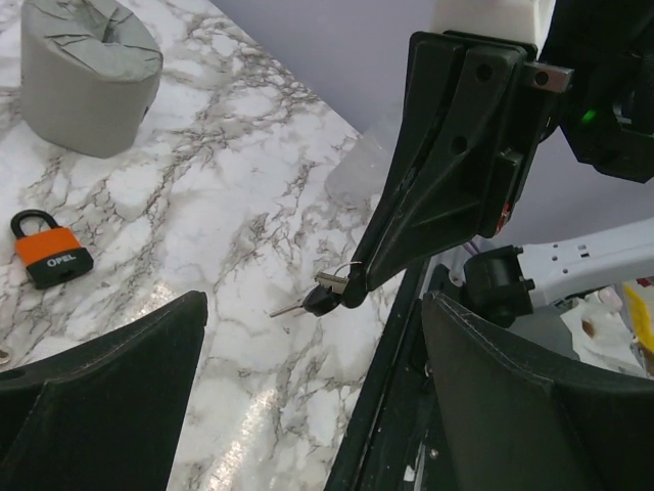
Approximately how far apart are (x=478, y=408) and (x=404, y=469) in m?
0.392

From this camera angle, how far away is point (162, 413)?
0.112m

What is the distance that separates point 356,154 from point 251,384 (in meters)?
0.323

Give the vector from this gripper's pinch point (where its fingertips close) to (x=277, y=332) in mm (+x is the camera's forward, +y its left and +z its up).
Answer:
(280, 50, -70)

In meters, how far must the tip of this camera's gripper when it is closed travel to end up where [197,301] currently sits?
0.041

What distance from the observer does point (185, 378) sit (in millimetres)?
130

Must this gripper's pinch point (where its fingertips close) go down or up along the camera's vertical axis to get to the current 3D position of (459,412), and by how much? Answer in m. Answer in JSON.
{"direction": "down", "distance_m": 0.025}

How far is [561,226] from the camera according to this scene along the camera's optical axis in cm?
73.7

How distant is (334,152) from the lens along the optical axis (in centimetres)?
64.6

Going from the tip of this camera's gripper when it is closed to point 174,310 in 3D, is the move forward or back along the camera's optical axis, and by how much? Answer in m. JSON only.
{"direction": "back", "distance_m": 0.026}

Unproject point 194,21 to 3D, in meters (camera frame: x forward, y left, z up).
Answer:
(0.618, 0.211, 0.356)

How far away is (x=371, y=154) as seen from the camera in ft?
1.738

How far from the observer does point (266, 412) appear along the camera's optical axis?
38.0 cm

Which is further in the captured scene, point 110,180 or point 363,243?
point 110,180

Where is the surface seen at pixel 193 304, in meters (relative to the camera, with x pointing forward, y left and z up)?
(0.138, 0.047, -0.019)

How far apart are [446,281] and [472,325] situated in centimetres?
53.4

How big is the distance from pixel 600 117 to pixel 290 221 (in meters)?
0.350

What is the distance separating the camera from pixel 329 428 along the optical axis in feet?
1.335

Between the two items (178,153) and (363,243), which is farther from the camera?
(178,153)

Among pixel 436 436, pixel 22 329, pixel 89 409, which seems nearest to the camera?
pixel 89 409

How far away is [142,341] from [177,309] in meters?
0.025

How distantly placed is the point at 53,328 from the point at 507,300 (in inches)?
17.62

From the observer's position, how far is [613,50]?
0.219m

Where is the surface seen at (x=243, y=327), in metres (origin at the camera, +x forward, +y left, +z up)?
(0.411, 0.088, -0.079)

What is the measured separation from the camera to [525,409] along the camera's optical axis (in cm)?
7.1

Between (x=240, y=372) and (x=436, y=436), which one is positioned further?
(x=436, y=436)

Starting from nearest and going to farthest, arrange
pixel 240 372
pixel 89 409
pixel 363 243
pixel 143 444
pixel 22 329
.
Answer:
pixel 89 409
pixel 143 444
pixel 363 243
pixel 22 329
pixel 240 372
